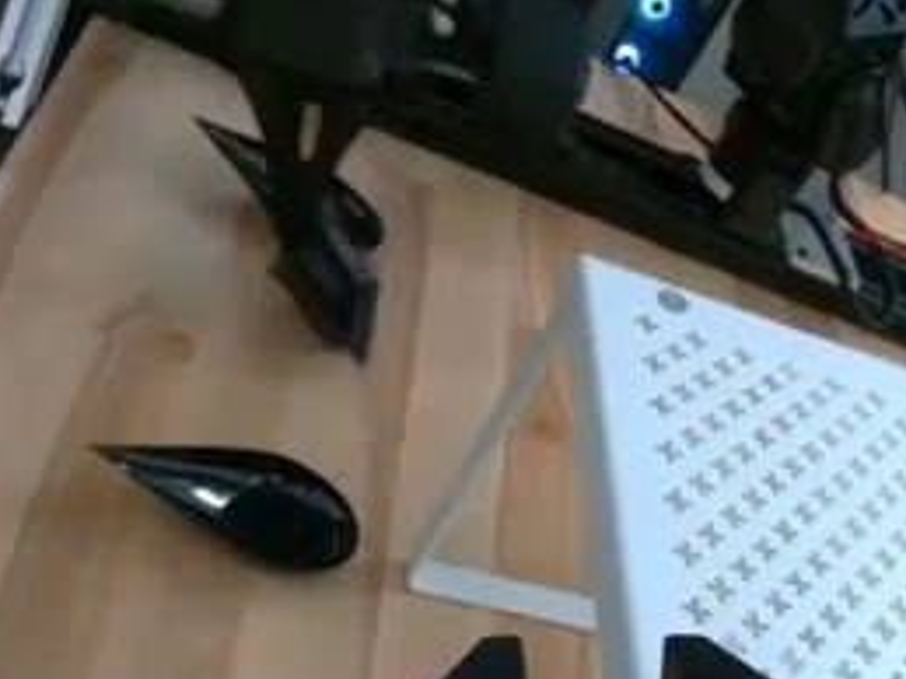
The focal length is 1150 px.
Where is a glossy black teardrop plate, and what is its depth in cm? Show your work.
Pixel: (257, 495)
Endpoints: (145, 445), (351, 548)
Size in pixels = √((351 − 145)² + (548 − 445)²) = 230 px
True size ≈ 7.9 cm
Distance from the camera = focal length × true size ÷ size in pixels = 1150 × 7.9 ÷ 230 = 39.5 cm
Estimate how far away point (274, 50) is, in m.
0.383
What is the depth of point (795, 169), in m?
0.623
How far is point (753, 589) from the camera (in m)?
0.267
